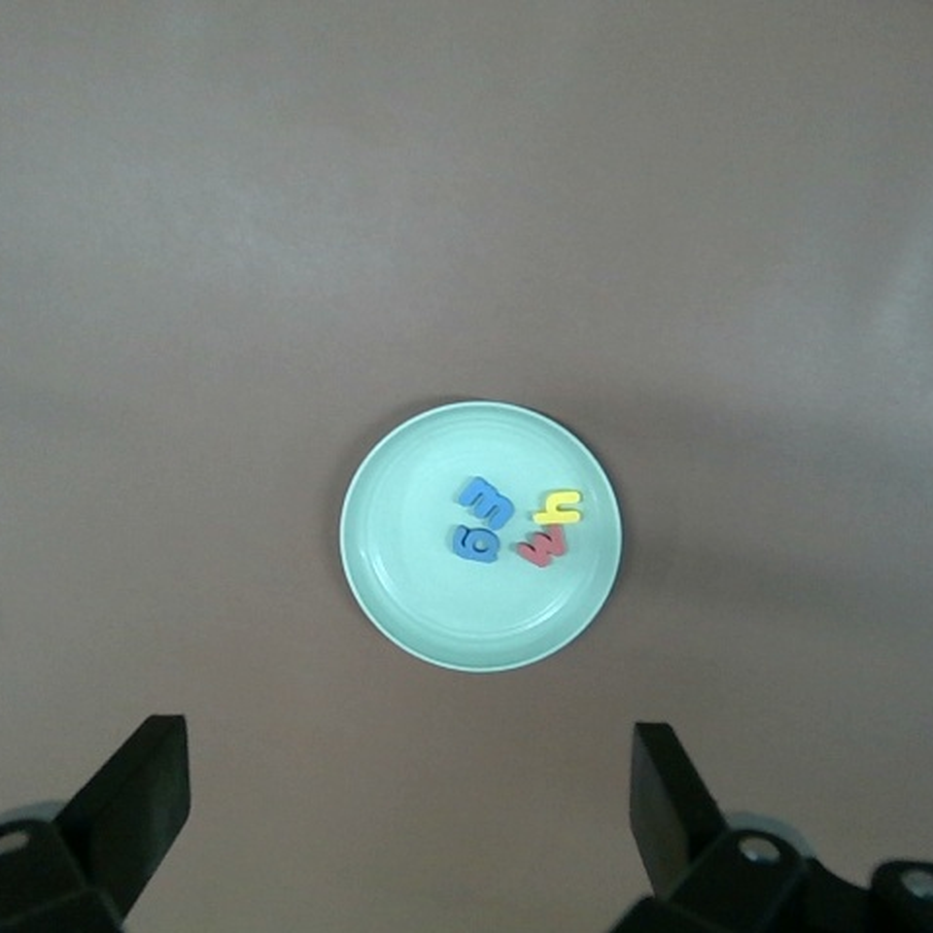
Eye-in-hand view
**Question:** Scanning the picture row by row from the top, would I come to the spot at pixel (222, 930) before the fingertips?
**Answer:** no

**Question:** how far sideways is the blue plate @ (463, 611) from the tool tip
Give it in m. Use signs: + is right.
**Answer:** +0.013

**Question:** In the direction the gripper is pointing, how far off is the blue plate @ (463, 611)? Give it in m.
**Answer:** 0.400

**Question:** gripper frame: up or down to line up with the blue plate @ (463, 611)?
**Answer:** down

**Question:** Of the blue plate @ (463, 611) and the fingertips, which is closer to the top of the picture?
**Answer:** the blue plate @ (463, 611)

